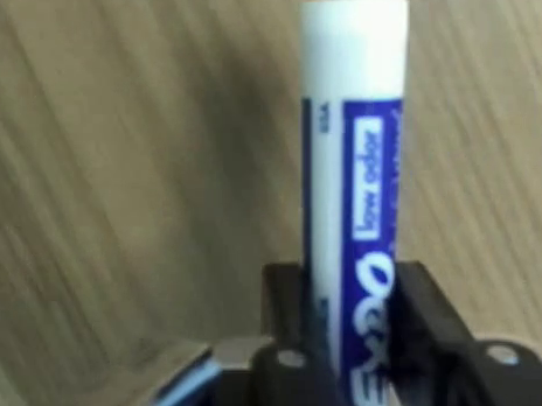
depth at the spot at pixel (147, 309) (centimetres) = 21.2
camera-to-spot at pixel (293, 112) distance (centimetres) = 20.0
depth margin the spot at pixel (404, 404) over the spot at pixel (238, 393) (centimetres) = 2.4
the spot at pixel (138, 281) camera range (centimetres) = 21.0
